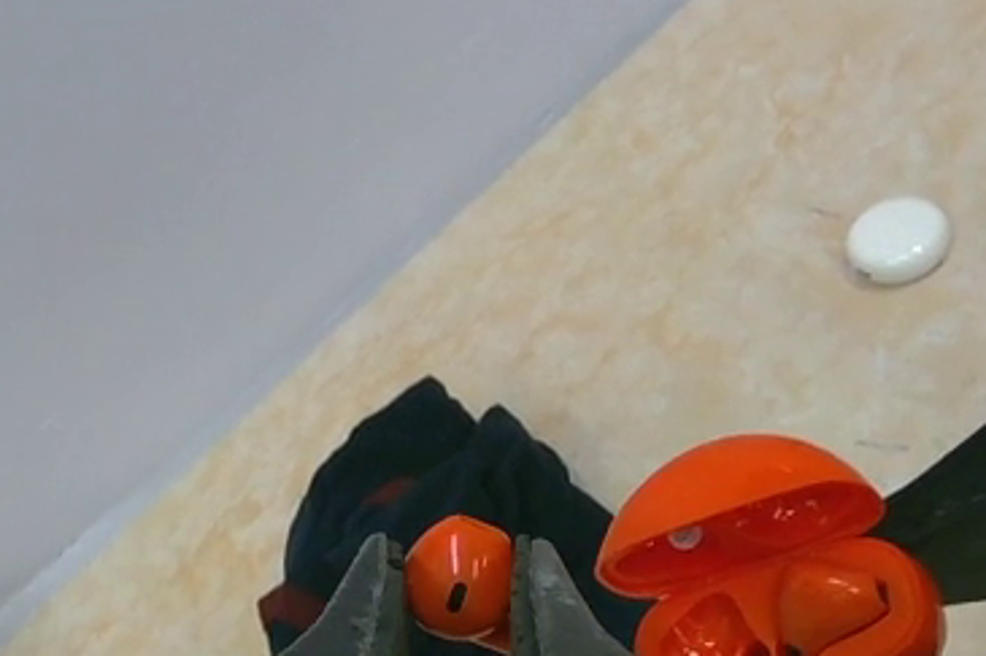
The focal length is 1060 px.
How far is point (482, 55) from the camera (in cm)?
71.9
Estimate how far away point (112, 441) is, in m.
0.732
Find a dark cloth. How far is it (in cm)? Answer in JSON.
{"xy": [420, 462], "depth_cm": 53.7}
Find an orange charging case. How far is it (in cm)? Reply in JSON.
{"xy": [749, 552], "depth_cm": 16.9}
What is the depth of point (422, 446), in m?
0.541
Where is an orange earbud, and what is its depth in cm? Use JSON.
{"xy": [460, 562], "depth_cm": 14.0}
